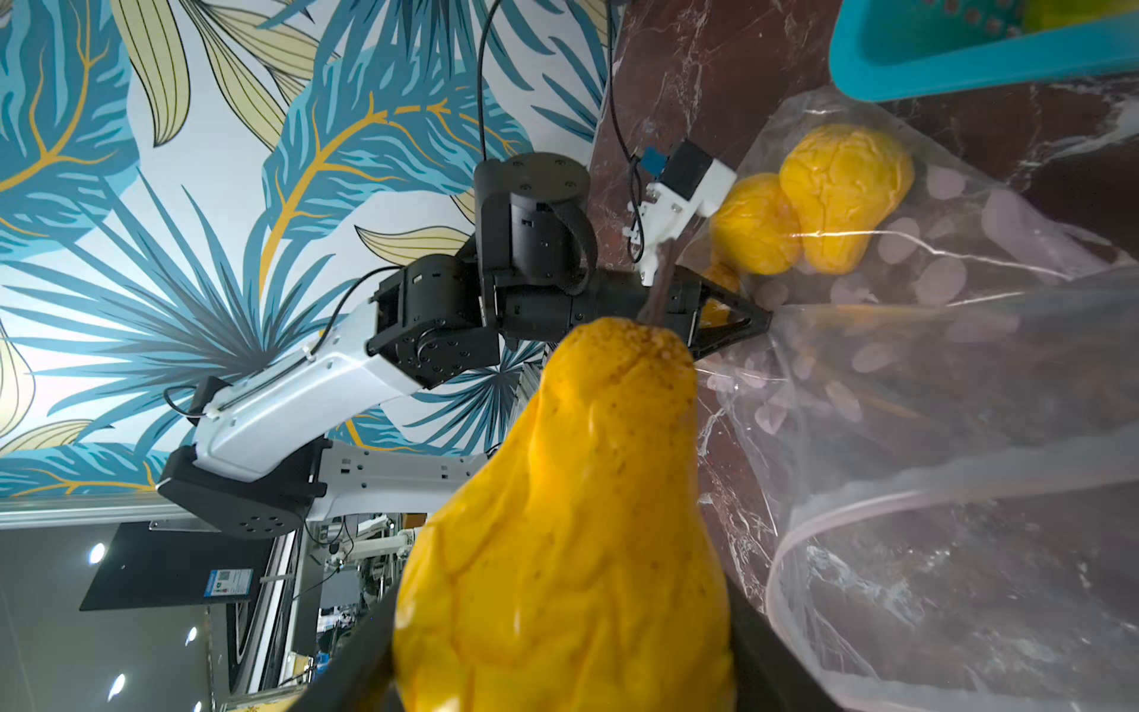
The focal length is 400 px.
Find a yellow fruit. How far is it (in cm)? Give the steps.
Location: (848, 169)
Edges: (788, 156), (880, 221)
Size in pixels = sqrt((880 - 788)^2 + (221 - 156)^2) = 113 px
True size ≈ 6.9 cm
Distance from the camera = focal length * true size / size in pixels = 400 * 6.9 / 113 = 24.4 cm
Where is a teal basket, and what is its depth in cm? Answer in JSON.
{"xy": [907, 48], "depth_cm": 18.9}
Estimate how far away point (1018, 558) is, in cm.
20.0
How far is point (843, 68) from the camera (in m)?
0.191
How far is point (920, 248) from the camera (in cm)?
24.5
